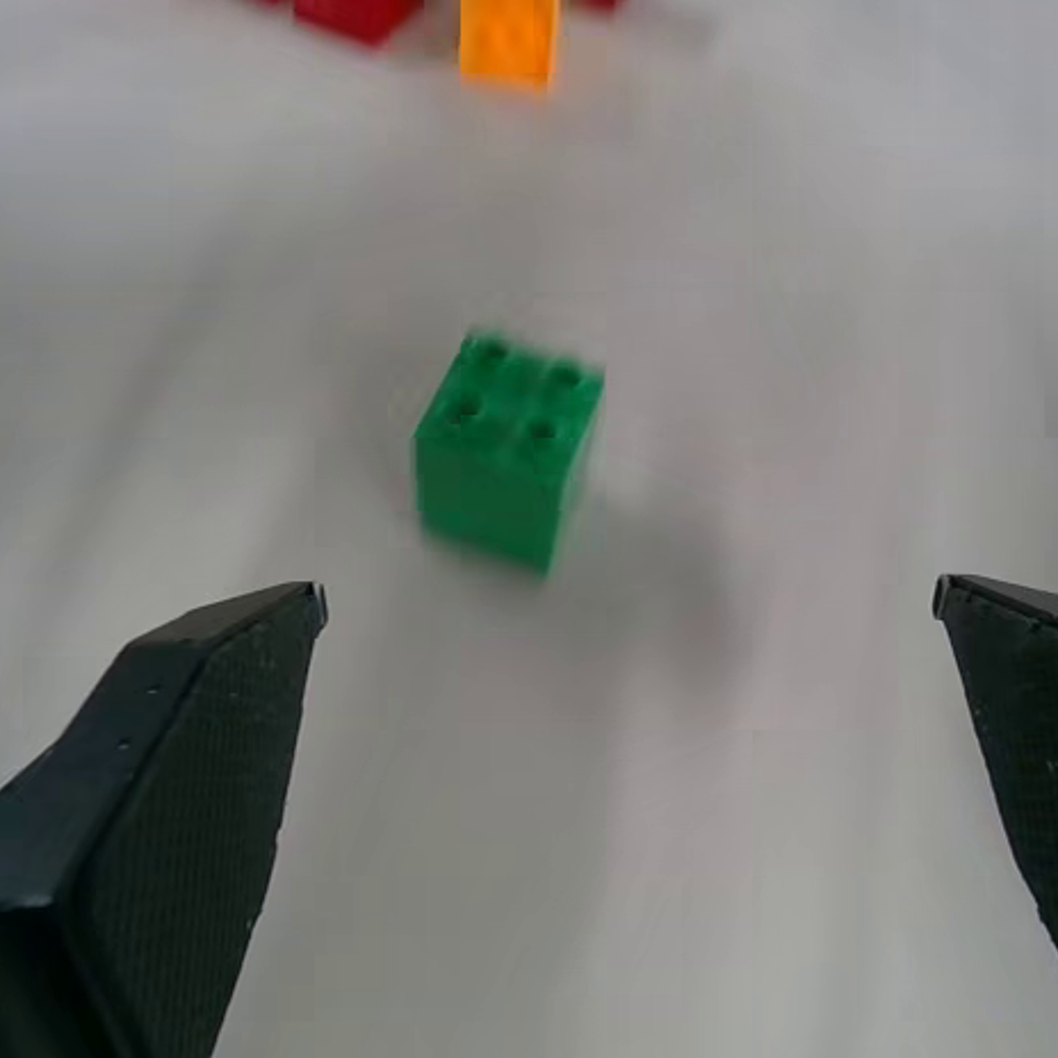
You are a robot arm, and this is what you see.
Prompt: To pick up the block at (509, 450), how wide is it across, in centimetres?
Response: around 3.1 cm

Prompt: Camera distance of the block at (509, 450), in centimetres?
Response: around 17.0 cm

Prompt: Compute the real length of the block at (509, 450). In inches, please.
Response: around 1.7 in

